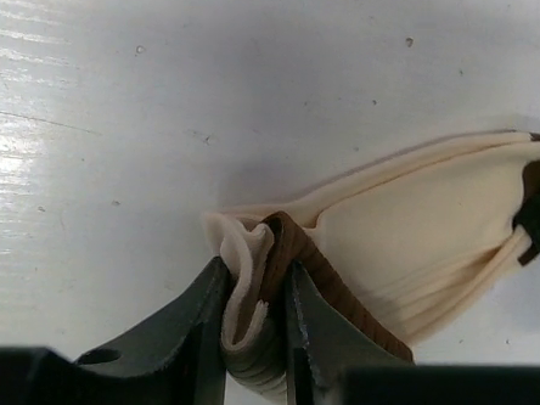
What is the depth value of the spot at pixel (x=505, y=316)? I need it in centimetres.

22.6

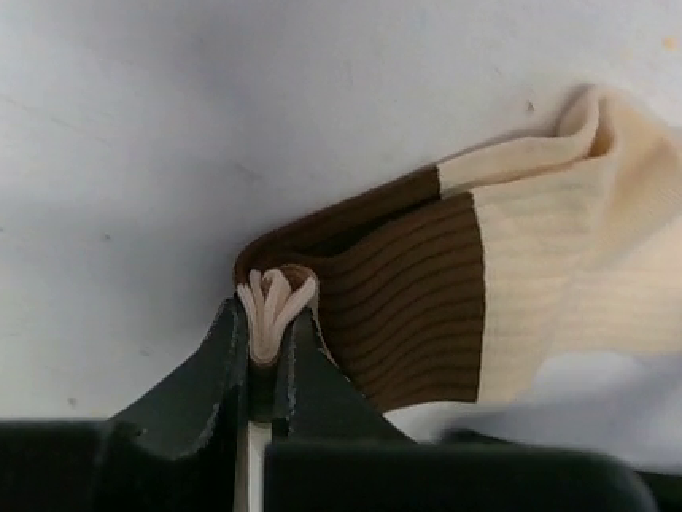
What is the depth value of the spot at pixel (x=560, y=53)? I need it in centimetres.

16.0

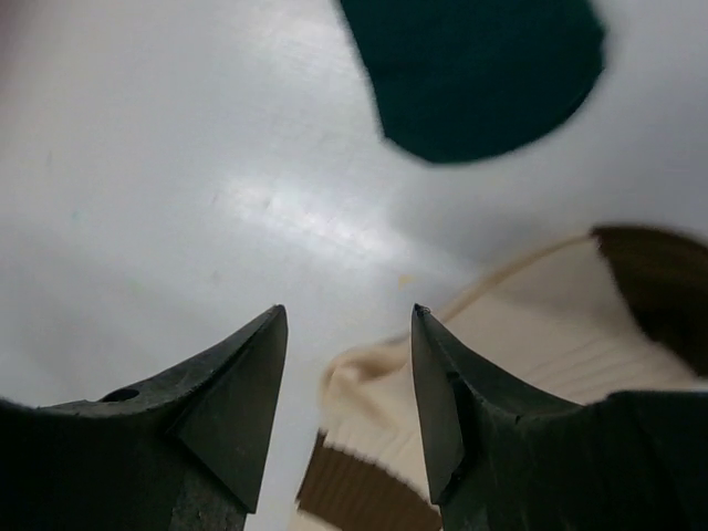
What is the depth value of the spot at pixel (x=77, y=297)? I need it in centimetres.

28.4

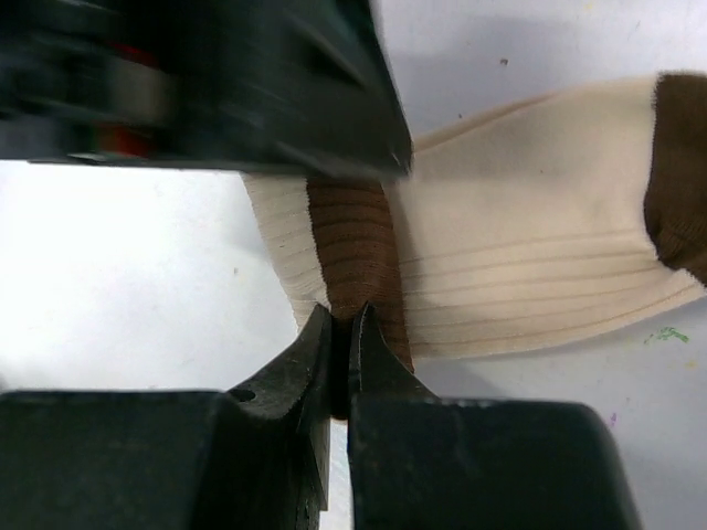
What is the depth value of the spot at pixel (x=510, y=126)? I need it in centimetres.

14.3

